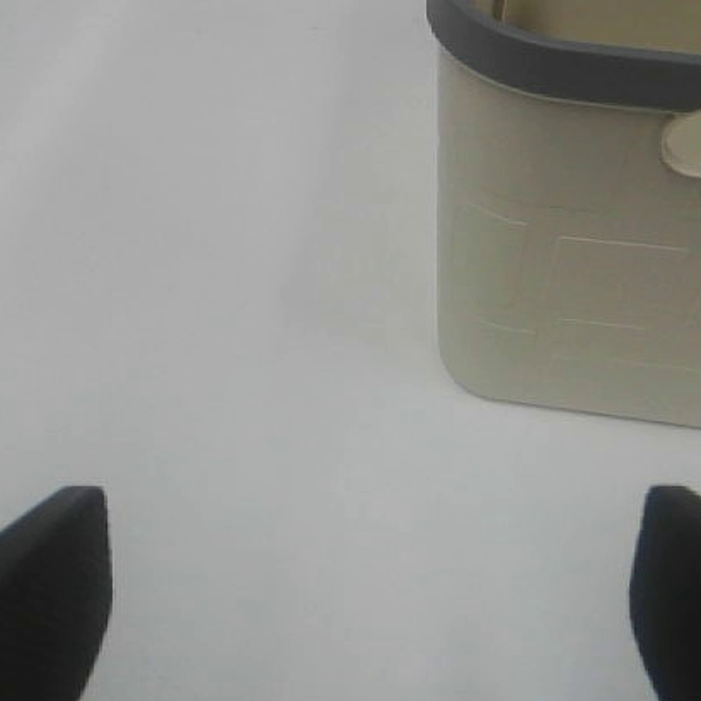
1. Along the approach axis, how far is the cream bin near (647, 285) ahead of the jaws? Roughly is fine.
0.21 meters
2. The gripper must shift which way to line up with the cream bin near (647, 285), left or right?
right
